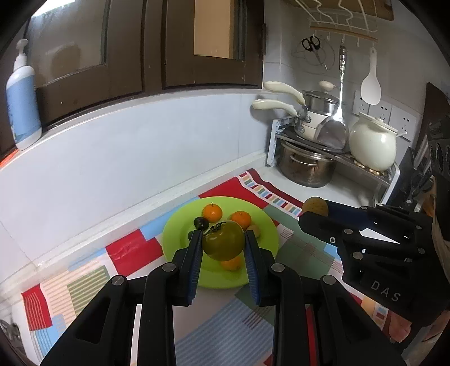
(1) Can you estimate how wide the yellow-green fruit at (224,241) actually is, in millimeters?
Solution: That'd be about 28 mm.
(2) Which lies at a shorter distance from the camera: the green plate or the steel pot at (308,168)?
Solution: It looks like the green plate is nearer.
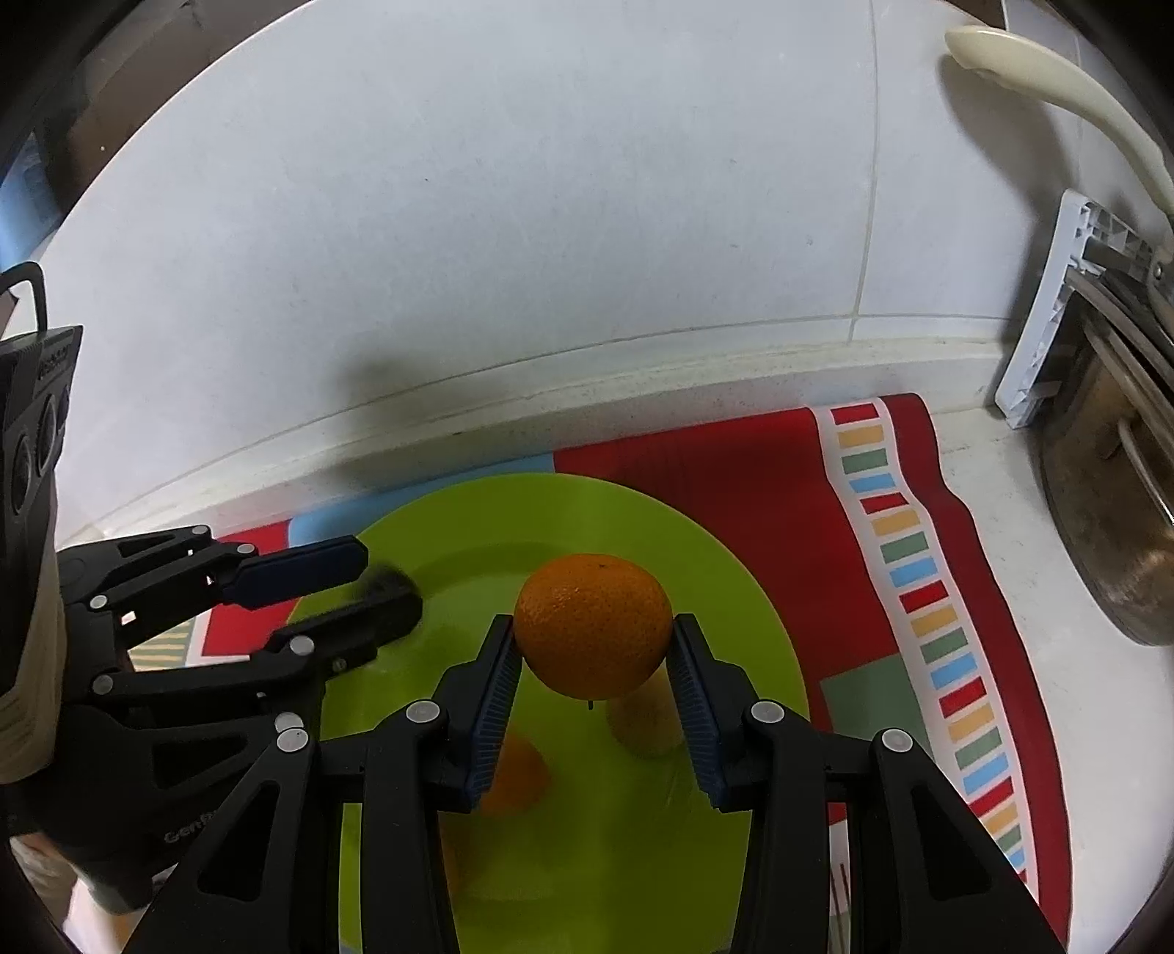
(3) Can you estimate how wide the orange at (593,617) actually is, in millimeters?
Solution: That'd be about 37 mm.
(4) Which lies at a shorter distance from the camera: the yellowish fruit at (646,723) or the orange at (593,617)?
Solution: It looks like the orange is nearer.
